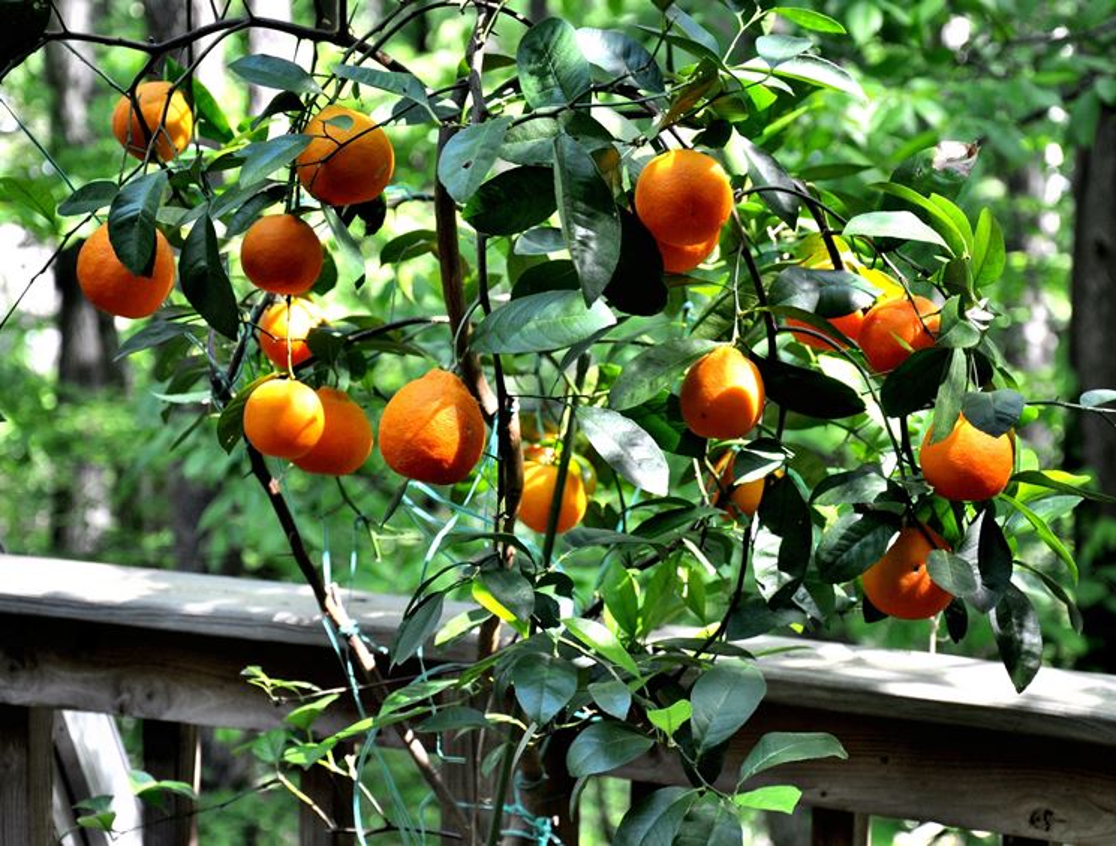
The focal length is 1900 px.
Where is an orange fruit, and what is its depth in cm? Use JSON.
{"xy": [433, 430], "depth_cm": 125.0}
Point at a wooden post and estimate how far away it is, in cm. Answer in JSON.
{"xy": [328, 806], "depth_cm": 167.1}
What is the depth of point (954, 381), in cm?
120.1
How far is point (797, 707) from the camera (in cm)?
155.2
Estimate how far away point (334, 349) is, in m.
1.408
